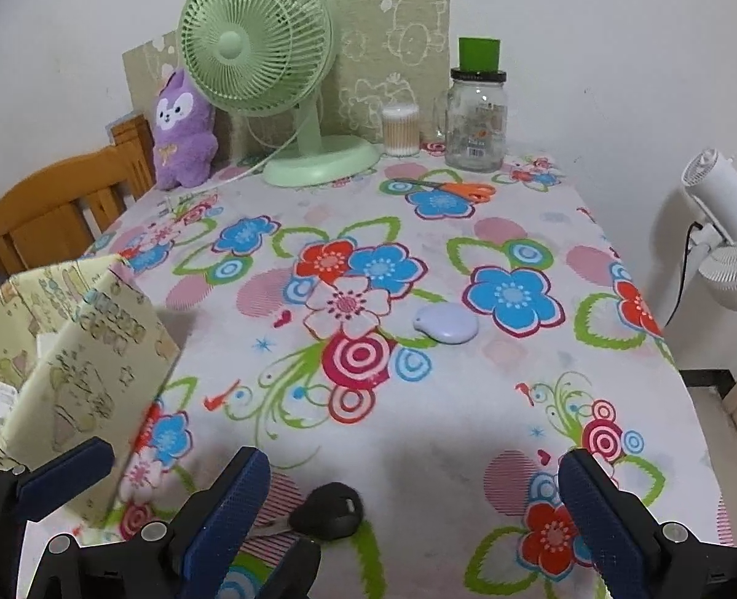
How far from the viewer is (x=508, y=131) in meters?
0.563

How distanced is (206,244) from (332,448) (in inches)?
11.75

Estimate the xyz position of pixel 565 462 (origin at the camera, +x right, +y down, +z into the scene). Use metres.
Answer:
(0.060, 0.049, 0.097)

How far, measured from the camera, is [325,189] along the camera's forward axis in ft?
1.541

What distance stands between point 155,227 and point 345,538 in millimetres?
484

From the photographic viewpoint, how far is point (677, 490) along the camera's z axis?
0.144 metres

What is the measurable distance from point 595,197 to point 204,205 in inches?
26.07

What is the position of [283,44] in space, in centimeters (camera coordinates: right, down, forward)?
(-9.8, -27.5, 33.3)

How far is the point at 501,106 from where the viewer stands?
1.385ft

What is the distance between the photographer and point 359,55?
51.7 cm

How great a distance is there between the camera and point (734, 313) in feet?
2.271

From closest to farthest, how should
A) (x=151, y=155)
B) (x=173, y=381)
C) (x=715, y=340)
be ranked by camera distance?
(x=173, y=381)
(x=151, y=155)
(x=715, y=340)

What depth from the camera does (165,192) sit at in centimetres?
58.7

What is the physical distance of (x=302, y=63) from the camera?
35.6 centimetres

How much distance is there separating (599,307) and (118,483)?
380 mm

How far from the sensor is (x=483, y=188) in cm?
43.7

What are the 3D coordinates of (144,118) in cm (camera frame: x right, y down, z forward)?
(-44.9, -36.9, 59.5)

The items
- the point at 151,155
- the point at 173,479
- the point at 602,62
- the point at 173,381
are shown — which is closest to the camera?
the point at 173,479

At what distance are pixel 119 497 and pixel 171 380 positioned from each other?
0.320 feet

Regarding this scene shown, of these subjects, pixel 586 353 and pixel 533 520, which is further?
pixel 586 353

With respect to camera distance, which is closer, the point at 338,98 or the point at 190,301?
the point at 190,301

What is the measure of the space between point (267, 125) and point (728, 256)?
819mm

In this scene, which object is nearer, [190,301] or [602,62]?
[190,301]
